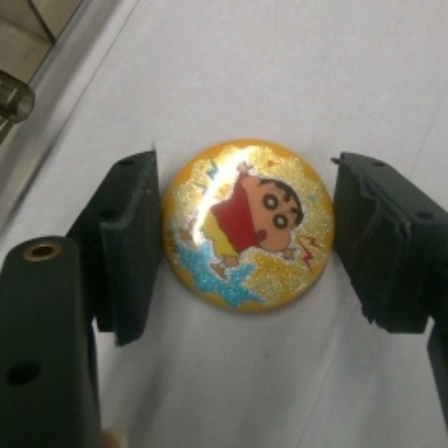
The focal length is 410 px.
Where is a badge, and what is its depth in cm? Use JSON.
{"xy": [249, 224], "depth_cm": 9.8}
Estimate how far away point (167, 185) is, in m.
0.106
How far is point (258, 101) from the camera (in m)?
0.111
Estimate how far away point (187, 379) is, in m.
0.098
